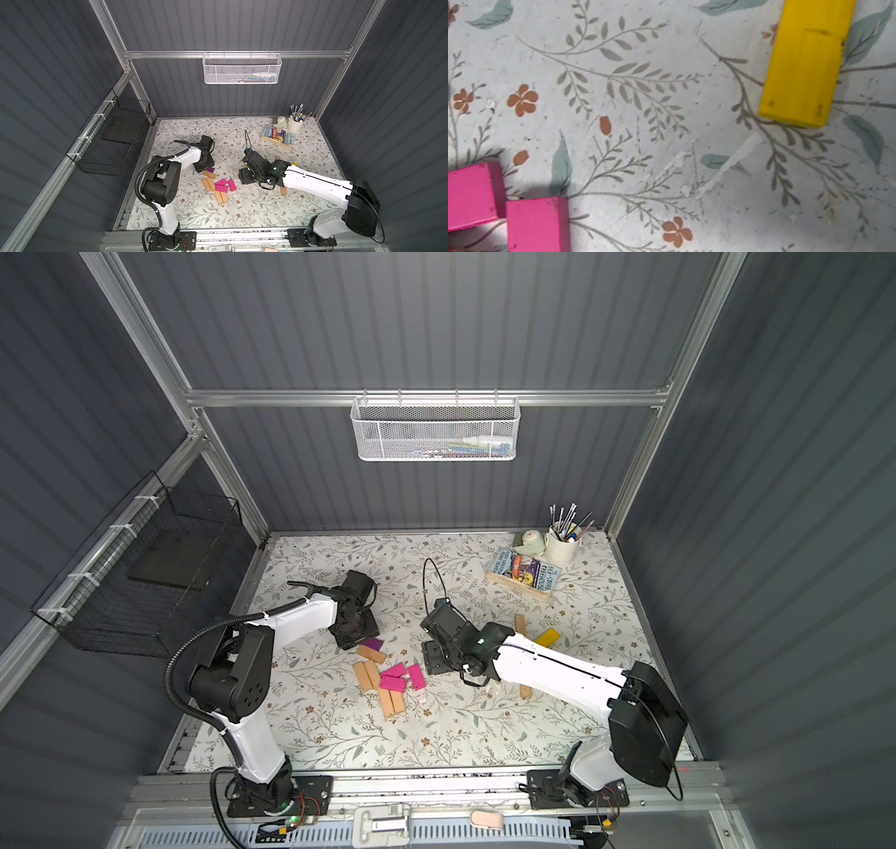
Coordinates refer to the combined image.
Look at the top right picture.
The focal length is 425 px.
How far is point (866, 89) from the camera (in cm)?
19.8
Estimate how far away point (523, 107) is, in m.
0.232
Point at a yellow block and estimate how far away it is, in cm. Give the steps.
Pixel: (807, 54)
Edge pixels: (774, 44), (843, 61)
Size in the image = sqrt((843 - 774)**2 + (61 - 44)**2) = 71 px
True size ~ 3.0 cm
Distance from the camera = focal length * true size / size in the image = 425 * 3.0 / 71 = 18.0 cm
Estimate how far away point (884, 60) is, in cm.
19.7
